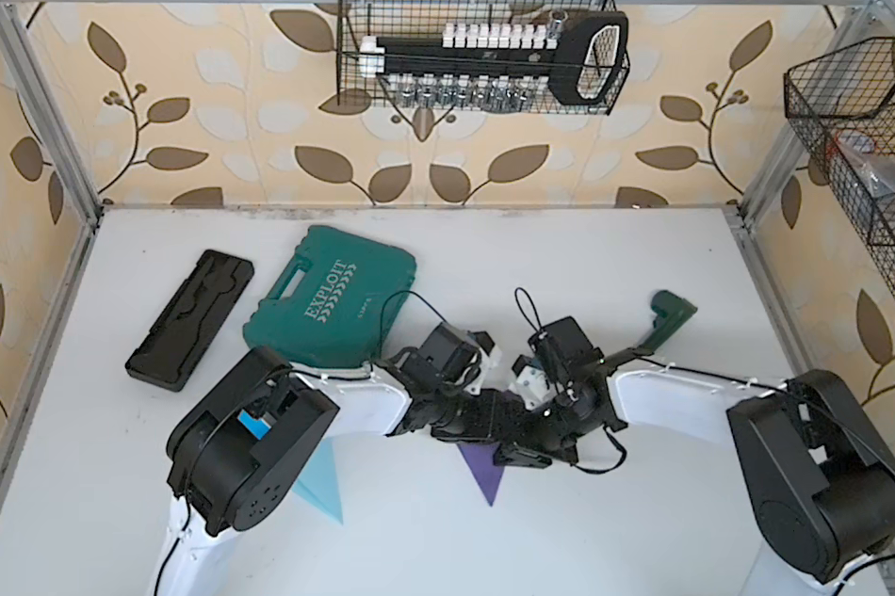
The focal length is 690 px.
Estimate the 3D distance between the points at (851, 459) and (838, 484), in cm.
2.9
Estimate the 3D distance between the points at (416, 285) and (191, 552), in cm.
62.9
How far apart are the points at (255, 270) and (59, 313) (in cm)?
33.8
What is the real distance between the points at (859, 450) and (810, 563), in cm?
8.9
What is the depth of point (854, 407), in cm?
51.8
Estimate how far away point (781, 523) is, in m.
0.505
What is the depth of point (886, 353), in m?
0.941
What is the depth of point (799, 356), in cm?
106.7
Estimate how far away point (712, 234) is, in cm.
120.3
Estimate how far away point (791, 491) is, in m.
0.485
